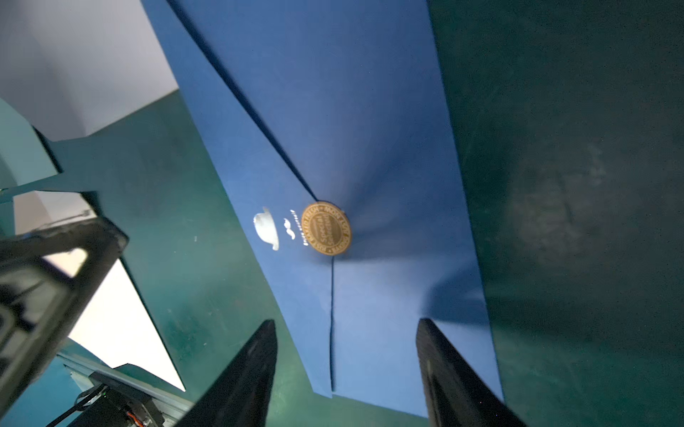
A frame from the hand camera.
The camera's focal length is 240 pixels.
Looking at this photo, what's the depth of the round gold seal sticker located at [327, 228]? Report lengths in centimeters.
11.0 centimetres

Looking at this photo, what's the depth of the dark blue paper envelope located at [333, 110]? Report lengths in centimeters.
9.0 centimetres

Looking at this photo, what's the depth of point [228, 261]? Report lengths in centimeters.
15.1 centimetres

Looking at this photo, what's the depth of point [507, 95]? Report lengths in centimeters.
6.9 centimetres

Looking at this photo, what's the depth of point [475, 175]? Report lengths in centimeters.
7.9 centimetres

